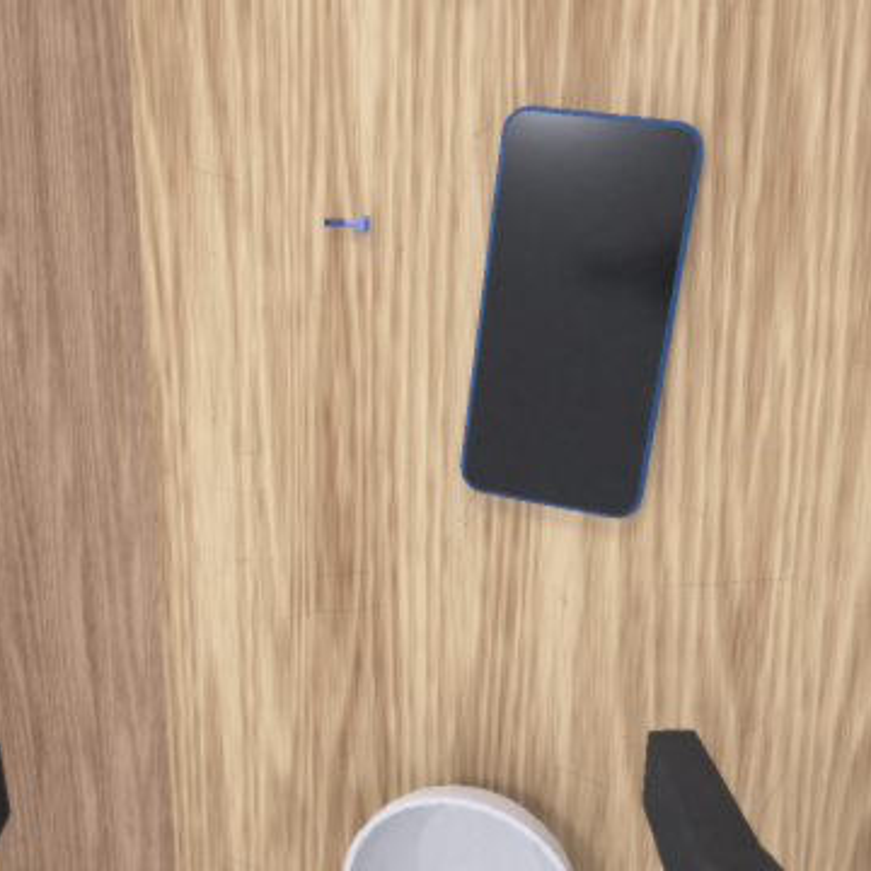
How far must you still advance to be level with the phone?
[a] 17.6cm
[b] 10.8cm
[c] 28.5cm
c

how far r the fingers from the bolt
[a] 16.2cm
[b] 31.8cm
b

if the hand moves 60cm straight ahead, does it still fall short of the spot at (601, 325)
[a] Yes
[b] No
b

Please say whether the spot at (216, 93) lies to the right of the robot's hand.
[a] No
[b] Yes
a

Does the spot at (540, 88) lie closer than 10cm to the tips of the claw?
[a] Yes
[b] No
b

